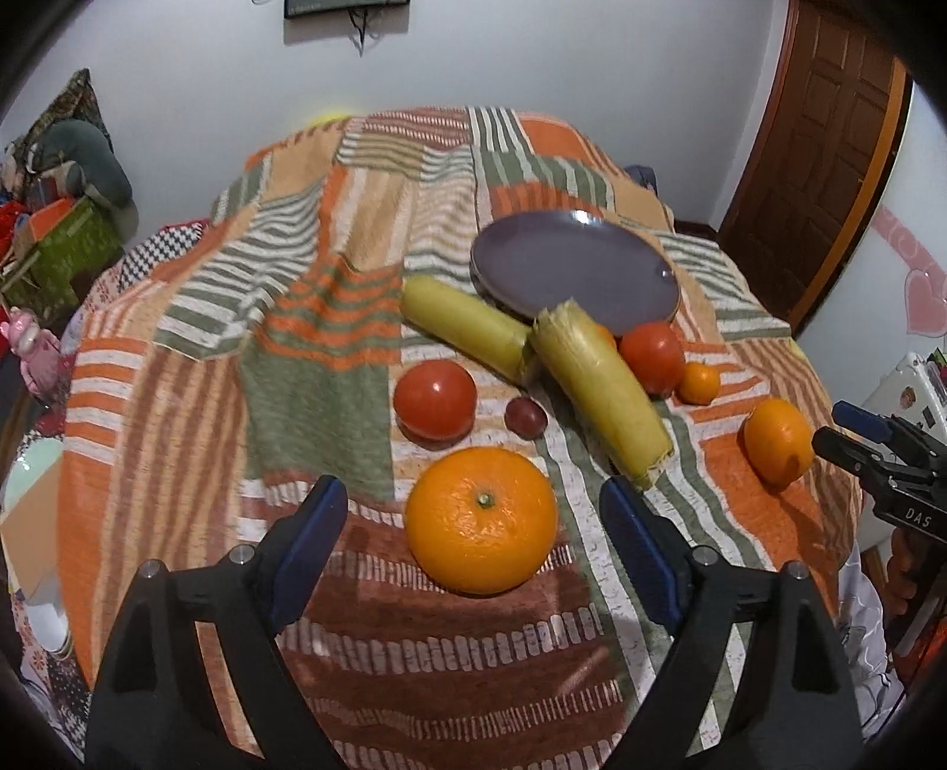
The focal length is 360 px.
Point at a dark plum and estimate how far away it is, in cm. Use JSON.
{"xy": [525, 418], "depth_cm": 20.4}
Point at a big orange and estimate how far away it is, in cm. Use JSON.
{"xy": [483, 522], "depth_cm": 13.1}
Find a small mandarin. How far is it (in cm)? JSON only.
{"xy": [699, 382], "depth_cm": 21.8}
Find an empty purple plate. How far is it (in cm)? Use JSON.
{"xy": [569, 267], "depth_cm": 32.3}
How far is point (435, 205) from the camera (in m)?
0.367
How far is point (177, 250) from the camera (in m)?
0.540
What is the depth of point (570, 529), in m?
0.169
